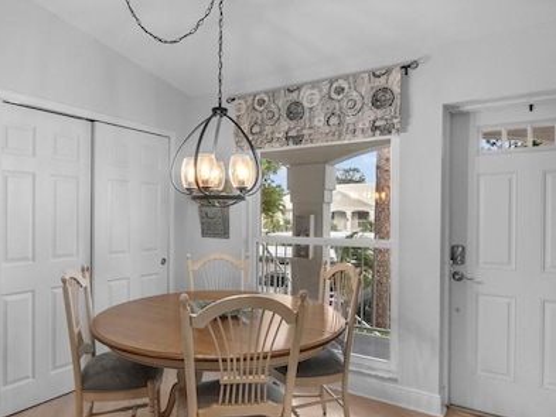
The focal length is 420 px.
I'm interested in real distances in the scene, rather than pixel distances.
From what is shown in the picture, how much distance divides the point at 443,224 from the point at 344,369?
4.08 ft

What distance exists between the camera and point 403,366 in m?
3.05

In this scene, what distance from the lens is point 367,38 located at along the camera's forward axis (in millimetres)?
3035

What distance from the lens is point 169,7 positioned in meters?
2.85

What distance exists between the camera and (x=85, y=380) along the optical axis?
2099 mm

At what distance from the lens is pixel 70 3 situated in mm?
2844

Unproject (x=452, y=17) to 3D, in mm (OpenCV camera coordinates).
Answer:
(1045, -1157, 2723)

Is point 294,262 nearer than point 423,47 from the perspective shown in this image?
No

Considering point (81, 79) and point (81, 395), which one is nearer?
point (81, 395)

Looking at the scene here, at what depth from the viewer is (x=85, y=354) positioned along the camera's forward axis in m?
2.09

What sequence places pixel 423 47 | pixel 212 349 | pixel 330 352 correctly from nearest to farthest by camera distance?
pixel 212 349 → pixel 330 352 → pixel 423 47

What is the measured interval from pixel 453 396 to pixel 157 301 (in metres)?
2.15

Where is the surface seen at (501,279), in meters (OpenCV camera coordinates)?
(1.46, 0.47, 2.93)

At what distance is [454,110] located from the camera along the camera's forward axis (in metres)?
3.08

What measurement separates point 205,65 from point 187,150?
84 cm

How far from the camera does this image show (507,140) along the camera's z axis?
2.95 metres

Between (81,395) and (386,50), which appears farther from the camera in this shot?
(386,50)

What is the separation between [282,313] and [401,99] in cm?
208

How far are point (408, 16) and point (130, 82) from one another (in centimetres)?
219

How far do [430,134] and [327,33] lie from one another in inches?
39.3

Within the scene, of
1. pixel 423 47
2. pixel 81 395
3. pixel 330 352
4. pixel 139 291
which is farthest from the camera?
pixel 139 291

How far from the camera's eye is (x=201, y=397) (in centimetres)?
179

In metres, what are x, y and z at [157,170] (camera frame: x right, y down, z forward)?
(-1.11, -0.35, 3.81)
